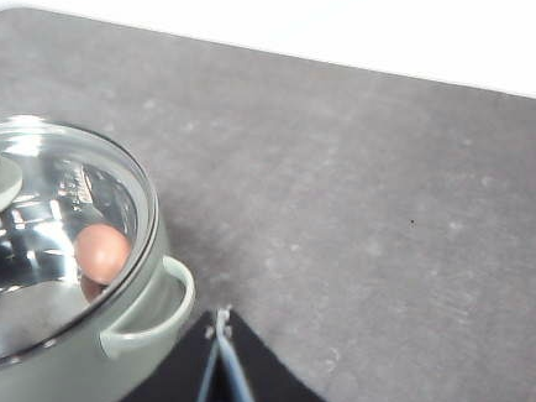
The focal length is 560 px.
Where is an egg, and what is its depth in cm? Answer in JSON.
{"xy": [101, 252], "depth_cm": 43.6}
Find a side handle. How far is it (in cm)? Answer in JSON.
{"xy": [148, 312], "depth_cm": 35.4}
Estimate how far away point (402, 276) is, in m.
0.499
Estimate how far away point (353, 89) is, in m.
0.742
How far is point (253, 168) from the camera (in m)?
0.628
